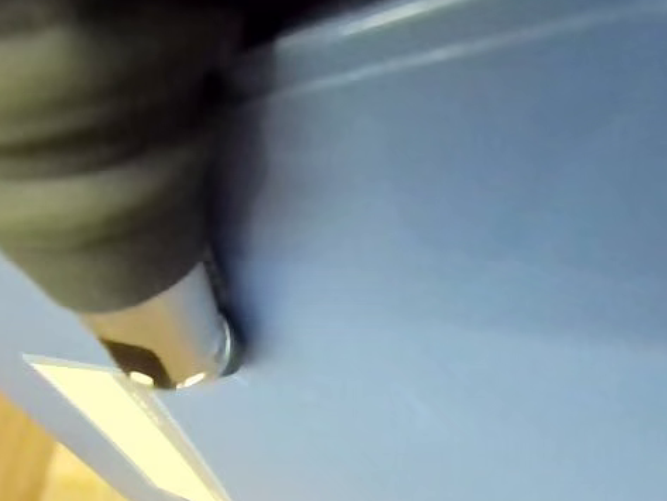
From where the picture was taken, the spot at pixel (162, 462) is about 5.6 inches away.
The vector from the flat blue folder at (478, 251) to the spot at pixel (567, 418) has a length of 1.3 inches.
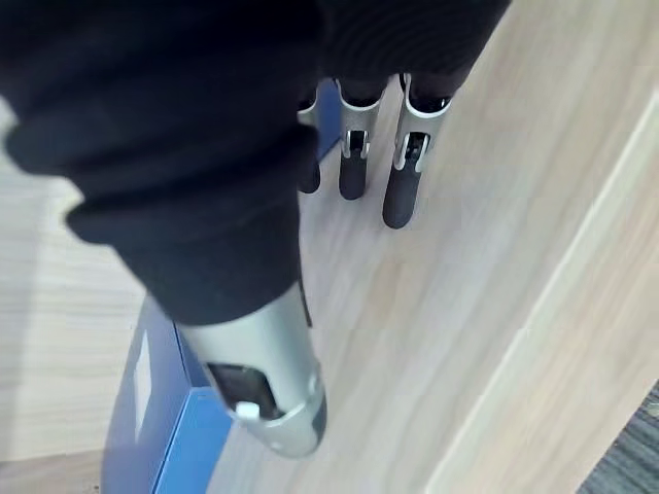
From where the picture was taken, the blue folder at (170, 413) is about 8.5 inches away.
The vector from the blue folder at (170, 413) to the spot at pixel (535, 140) has a length of 10.2 inches.
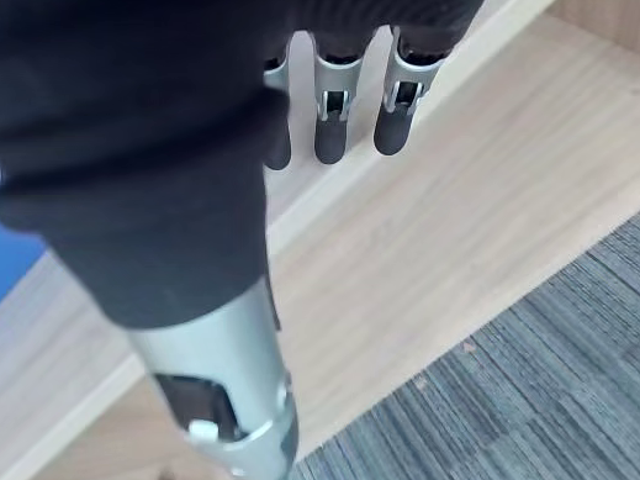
From where the picture was taken, the spot at pixel (180, 378) is about 2.4 inches away.
The vector from the spot at pixel (180, 378) to the spot at pixel (320, 198) has a length of 5.0 inches.
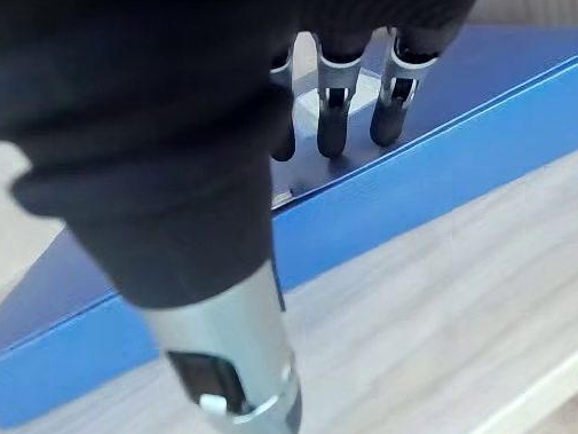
From where the picture was taken, the folder at (489, 119) is about 6.5 inches away.
The vector from the folder at (489, 119) to the spot at pixel (289, 198) has a length of 4.0 inches.
